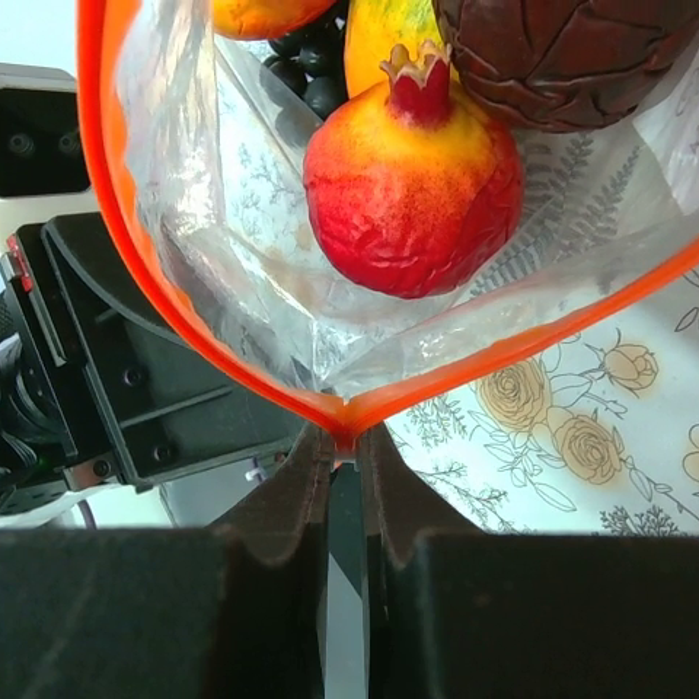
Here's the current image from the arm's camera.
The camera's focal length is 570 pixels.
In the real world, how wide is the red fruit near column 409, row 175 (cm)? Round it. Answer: The red fruit near column 409, row 175 is approximately 5 cm in width.
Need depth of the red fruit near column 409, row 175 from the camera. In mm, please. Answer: The distance from the camera to the red fruit near column 409, row 175 is 139 mm.
